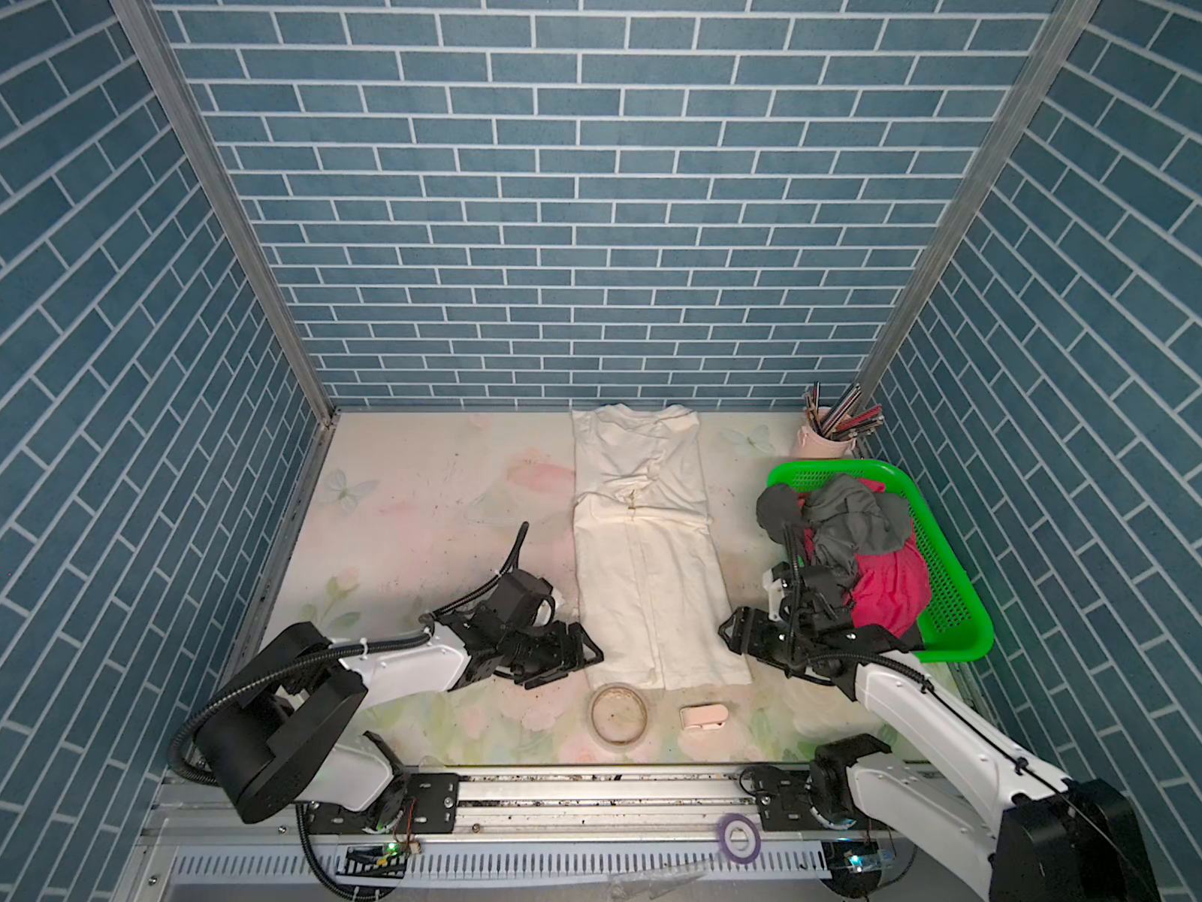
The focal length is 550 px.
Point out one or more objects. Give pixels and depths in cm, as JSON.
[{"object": "purple tape roll", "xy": [728, 824], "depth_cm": 72.9}, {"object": "pink eraser block", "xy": [713, 716], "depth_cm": 80.7}, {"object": "grey t shirt", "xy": [854, 518], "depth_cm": 90.9}, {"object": "coloured pencils bundle", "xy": [841, 419], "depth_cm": 107.7}, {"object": "pink pencil cup", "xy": [809, 443], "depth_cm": 106.2}]
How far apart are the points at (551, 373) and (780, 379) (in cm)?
50.8
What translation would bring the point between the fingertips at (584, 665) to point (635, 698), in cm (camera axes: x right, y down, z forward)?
7.5, 4.4, -1.5
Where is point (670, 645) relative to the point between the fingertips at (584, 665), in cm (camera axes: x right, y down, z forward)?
14.0, -1.5, 4.8
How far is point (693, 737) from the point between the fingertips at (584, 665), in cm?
18.6
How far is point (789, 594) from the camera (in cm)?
70.7
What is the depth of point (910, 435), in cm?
108.1
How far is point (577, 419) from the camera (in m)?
1.193
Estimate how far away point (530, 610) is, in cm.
71.8
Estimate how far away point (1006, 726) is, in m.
0.848
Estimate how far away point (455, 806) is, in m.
0.753
